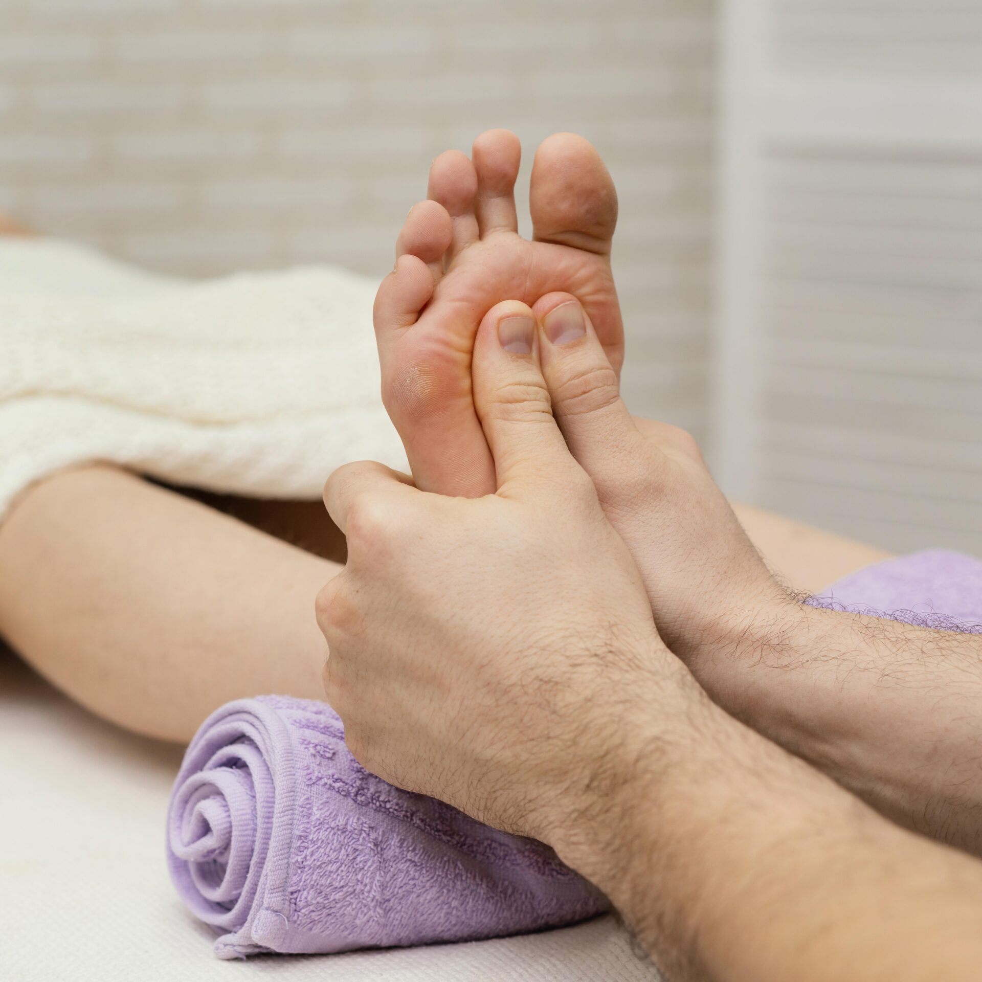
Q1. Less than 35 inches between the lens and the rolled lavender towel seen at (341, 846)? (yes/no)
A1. Yes.

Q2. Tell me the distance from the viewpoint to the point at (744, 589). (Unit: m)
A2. 0.672 meters.

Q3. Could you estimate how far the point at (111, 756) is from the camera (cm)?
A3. 86.3 centimeters.

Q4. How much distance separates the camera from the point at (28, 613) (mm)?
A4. 838 millimeters.

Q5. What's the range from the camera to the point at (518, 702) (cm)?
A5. 58.1 centimeters.

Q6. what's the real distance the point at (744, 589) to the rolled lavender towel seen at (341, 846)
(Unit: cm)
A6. 19.8 centimeters.

